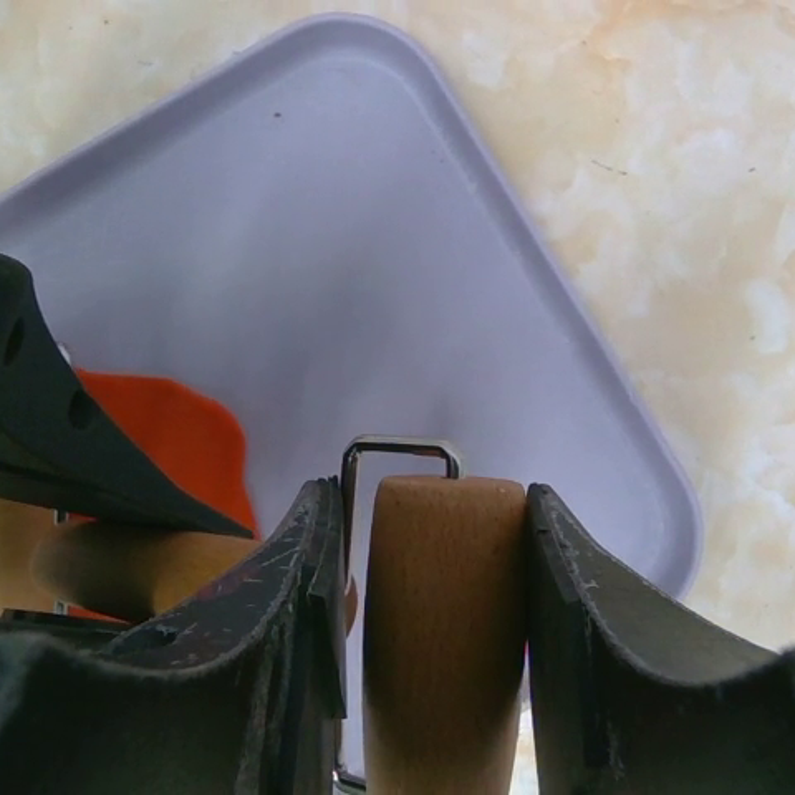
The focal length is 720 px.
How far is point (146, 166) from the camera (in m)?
0.231
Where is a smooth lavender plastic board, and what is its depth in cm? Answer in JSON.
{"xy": [280, 249], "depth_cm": 23.3}
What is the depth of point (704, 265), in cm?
24.2
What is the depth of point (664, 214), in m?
0.241
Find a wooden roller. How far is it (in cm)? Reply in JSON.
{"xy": [446, 588], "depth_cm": 11.7}
